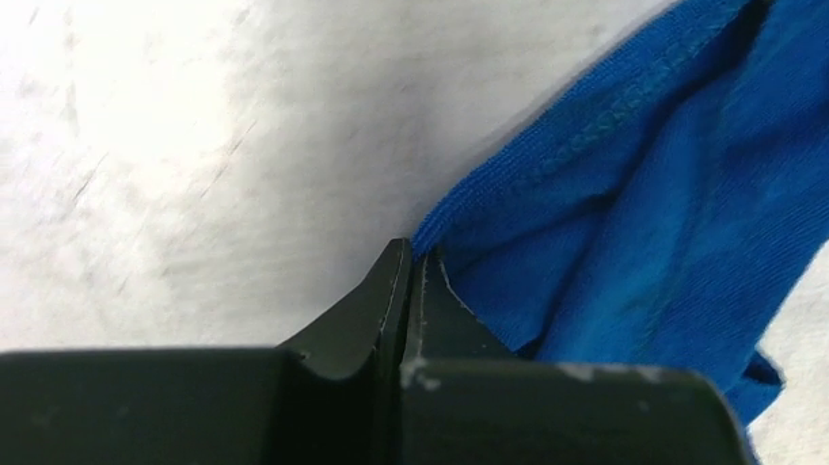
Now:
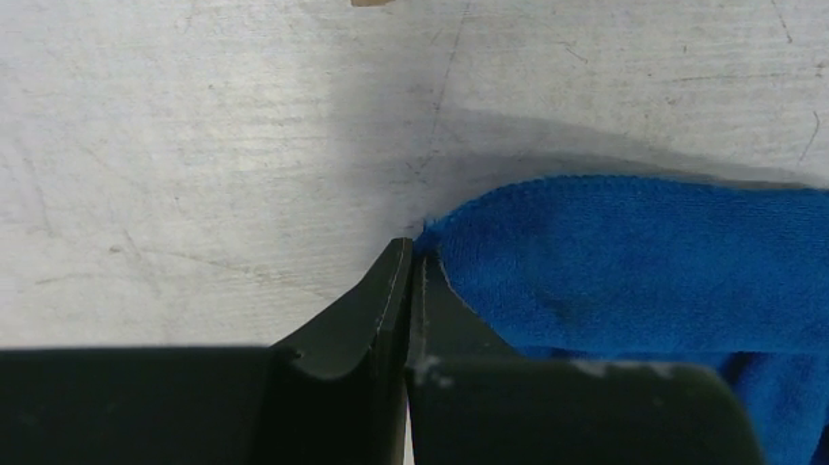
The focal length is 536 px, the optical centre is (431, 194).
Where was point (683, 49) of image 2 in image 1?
[403, 16]
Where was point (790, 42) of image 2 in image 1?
[548, 1]
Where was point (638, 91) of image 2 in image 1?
[355, 77]
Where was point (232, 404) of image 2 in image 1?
on the gripper
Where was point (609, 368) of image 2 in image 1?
on the gripper
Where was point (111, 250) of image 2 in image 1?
out of view
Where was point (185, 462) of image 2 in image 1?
on the gripper
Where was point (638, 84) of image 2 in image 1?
[352, 67]
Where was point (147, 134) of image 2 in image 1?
out of view
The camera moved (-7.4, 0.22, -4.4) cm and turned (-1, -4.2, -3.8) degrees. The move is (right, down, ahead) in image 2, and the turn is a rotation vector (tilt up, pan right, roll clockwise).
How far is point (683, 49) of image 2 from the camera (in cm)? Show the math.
Match in image 1: (403, 16)
Lens distortion: small
Without the rotation = (403, 16) rotated by (1, 4.2, 3.8) degrees = (454, 5)
Shift in x = 454 − 683 = -229 px
Pixels from centre = 454 − 431 = 23 px
Depth = (focal length × move right − pixels from centre × move ahead) ÷ shift = (536 × (-7.4) − 23 × (-4.4)) ÷ (-229) = (-3966.4 − (-101.2)) ÷ (-229) = -3865.2 ÷ (-229) = 16.9 cm
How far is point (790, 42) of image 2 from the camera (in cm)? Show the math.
Match in image 1: (548, 1)
Lens distortion: small
Without the rotation = (548, 1) rotated by (1, 4.2, 3.8) degrees = (604, -4)
Shift in x = 604 − 790 = -186 px
Pixels from centre = 604 − 431 = 173 px
Depth = (focal length × move right − pixels from centre × move ahead) ÷ shift = (536 × (-7.4) − 173 × (-4.4)) ÷ (-186) = (-3966.4 − (-761.2)) ÷ (-186) = -3205.2 ÷ (-186) = 17.2 cm
